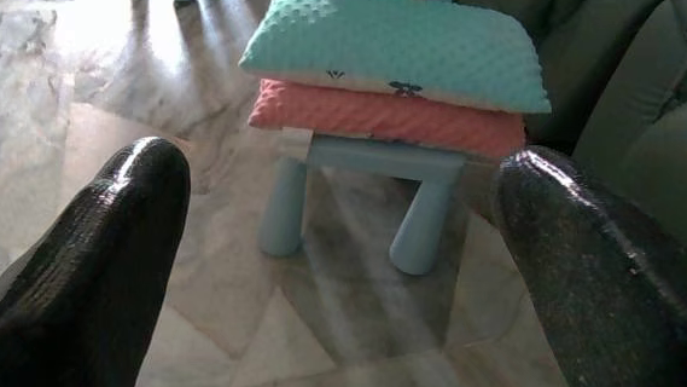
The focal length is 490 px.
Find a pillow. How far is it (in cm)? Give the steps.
Position in the image: (326, 34)
Edges: (260, 25), (539, 64)
Apparent size = sqrt((539 - 260)**2 + (64 - 25)**2) = 282 px
Physical size ~ 42.9 cm
Distance from the camera = focal length * physical size / apparent size = 490 * 42.9 / 282 = 74.5 cm
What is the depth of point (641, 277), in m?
0.06
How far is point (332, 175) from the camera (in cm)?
115.9
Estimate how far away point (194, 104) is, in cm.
129.5
